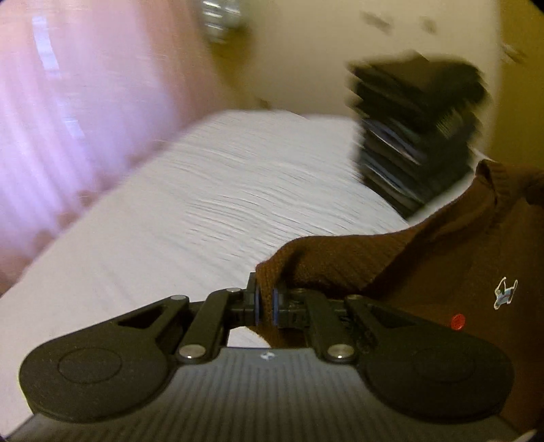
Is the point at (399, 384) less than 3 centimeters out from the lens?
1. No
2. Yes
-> 1
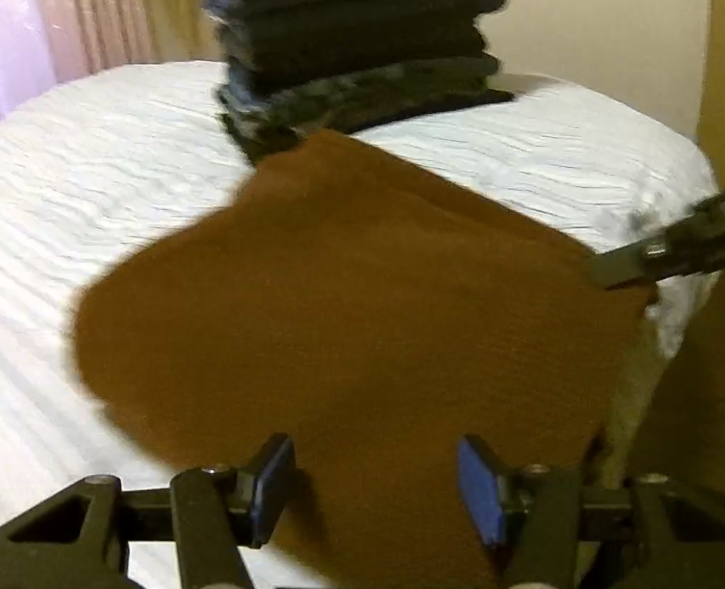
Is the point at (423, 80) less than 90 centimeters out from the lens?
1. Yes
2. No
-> 1
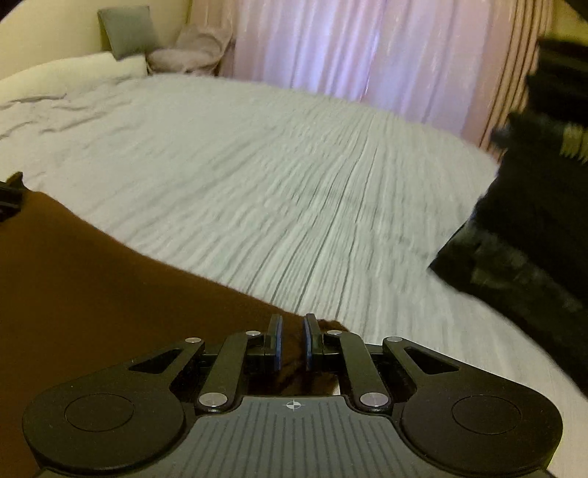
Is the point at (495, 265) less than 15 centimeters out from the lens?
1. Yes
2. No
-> 2
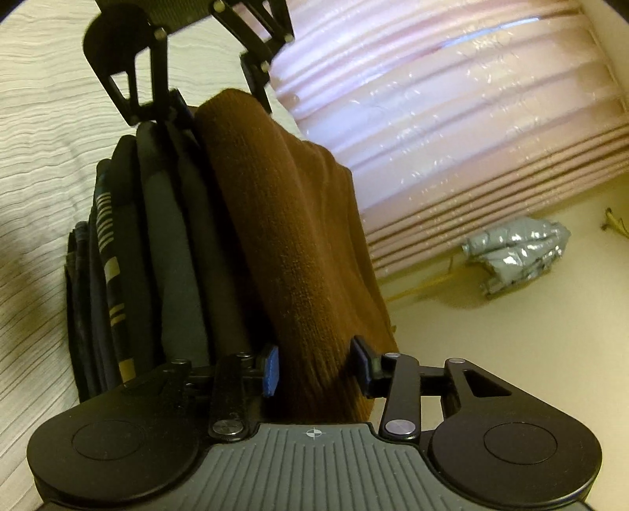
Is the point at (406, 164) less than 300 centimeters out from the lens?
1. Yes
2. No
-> 1
